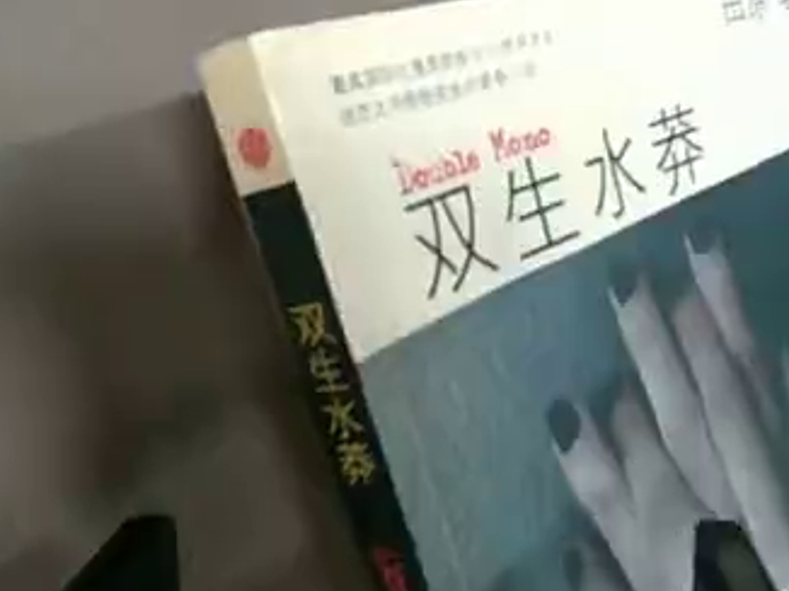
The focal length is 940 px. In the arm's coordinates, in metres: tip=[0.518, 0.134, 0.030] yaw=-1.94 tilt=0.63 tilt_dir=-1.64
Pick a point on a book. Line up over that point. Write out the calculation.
Book: pixel (608, 342)
Going straight down, the gripper lands at: (441, 538)
Error right in the image ≈ 0.038 m
Error up in the image ≈ 0.031 m
Image right, in the arm's axes = (cos(yaw), sin(yaw)) = (cos(-1.94), sin(-1.94)) = (-0.361, -0.933)
Image up, in the arm's axes = (-sin(yaw), cos(yaw)) = (0.933, -0.361)
Move = error right × image right + error up × image up = 0.038 × (-0.361, -0.933) + 0.031 × (0.933, -0.361) = (0.015, -0.047) m
Goal = tip + move = (0.518, 0.134) + (0.015, -0.047) = (0.533, 0.087) m
Distance to move = √(0.015² + (-0.047)²) = 0.049 m
Lined up to begin with (within 0.02 m)? 0.049 ≥ 0.02, so no
